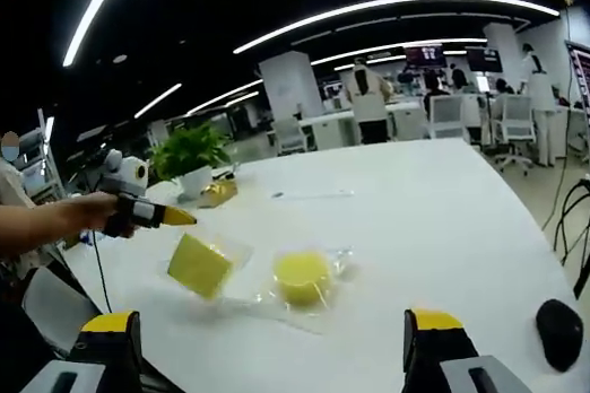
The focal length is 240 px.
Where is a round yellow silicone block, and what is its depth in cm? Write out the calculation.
Pixel: (300, 272)
Endpoints: (277, 281), (329, 275)
Size in the image = √((329 − 277)² + (281 − 275)²) = 52 px
Actual size ≈ 7.2 cm
Depth = focal length × actual size / size in the image = 240 × 7.2 / 52 = 33.2 cm
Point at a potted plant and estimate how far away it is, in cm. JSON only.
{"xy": [187, 157], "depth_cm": 91.3}
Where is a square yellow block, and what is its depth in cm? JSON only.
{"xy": [197, 267], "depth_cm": 34.1}
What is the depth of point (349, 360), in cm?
21.3
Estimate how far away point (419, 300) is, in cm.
24.7
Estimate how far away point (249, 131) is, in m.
5.655
